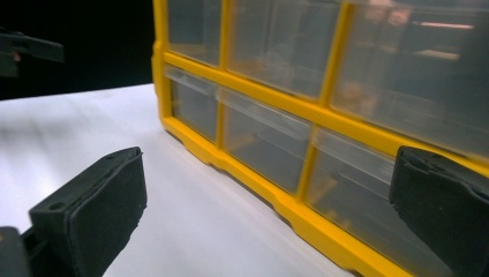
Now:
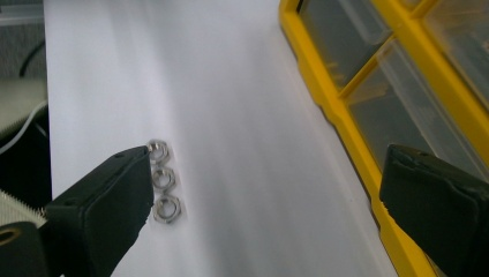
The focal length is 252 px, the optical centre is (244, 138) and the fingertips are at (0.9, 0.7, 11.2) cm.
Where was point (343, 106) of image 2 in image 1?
[224, 153]
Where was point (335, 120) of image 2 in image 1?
[221, 164]
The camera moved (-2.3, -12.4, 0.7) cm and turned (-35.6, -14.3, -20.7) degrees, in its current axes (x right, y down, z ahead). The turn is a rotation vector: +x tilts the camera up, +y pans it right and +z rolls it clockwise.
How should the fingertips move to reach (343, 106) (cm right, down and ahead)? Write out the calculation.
Same point in image 1: (224, 153)
Lens distortion: small
Without the rotation = (224, 153) rotated by (35.6, 14.3, 20.7) degrees = (318, -16)
Disparity in y = -16 - 106 = -122 px
Pixels from centre = -16 - 138 = -154 px
Depth = (focal length · move down - pixels from centre · move ahead) / disparity = (252 · (-12.4) - (-154) · 0.7) / (-122) = (-3124.8 - (-107.8)) / (-122) = -3017 / (-122) = 24.7 cm
Right of the camera = (x - centre x) · depth / focal length = (343 - 244) · 24.7 / 252 = 9.7 cm
Down from the camera = (y - centre y) · depth / focal length = (106 - 138) · 24.7 / 252 = -3.1 cm
Offset = (right, down, depth) - fingertips = (9.7, -3.1, 24.7) - (0.9, 0.7, 11.2) = (8.8, -3.8, 13.5) cm
If I closed now, would that point be between the fingertips? no
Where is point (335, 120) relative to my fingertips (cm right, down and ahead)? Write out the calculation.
Same point in image 1: (221, 164)
Lens distortion: small
Without the rotation = (221, 164) rotated by (35.6, 14.3, 20.7) degrees = (310, -2)
Disparity in y = -2 - 120 = -122 px
Pixels from centre = -2 - 138 = -140 px
Depth = (focal length · move down - pixels from centre · move ahead) / disparity = (252 · (-12.4) - (-140) · 0.7) / (-122) = (-3124.8 - (-98)) / (-122) = -3026.8 / (-122) = 24.8 cm
Right of the camera = (x - centre x) · depth / focal length = (335 - 244) · 24.8 / 252 = 9.0 cm
Down from the camera = (y - centre y) · depth / focal length = (120 - 138) · 24.8 / 252 = -1.8 cm
Offset = (right, down, depth) - fingertips = (9.0, -1.8, 24.8) - (0.9, 0.7, 11.2) = (8.1, -2.5, 13.6) cm
If I closed now, would that point be between the fingertips? no
